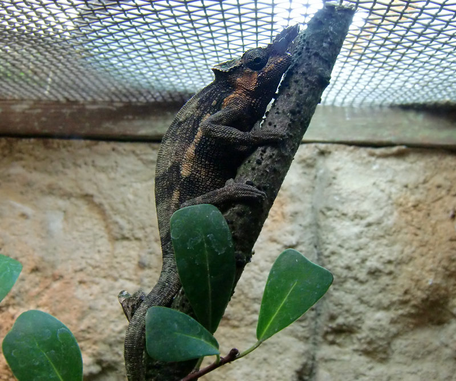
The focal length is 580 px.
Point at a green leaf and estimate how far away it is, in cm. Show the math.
Pixel: (204, 261)
Edge pixels: (195, 205), (214, 331)
Size in the image = √((214 - 195)² + (331 - 205)²) = 127 px
Actual size ≈ 5.3 cm
Distance = focal length × actual size / size in the image = 580 × 5.3 / 127 = 24.2 cm
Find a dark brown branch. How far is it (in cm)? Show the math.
Pixel: (279, 155)
Edge pixels: (170, 380), (341, 7)
Size in the image = √((341 - 170)² + (380 - 7)²) = 410 px
Actual size ≈ 21.2 cm
Distance = focal length × actual size / size in the image = 580 × 21.2 / 410 = 30.0 cm
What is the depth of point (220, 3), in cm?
36.2
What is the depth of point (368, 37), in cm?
39.0
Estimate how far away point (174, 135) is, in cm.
36.7
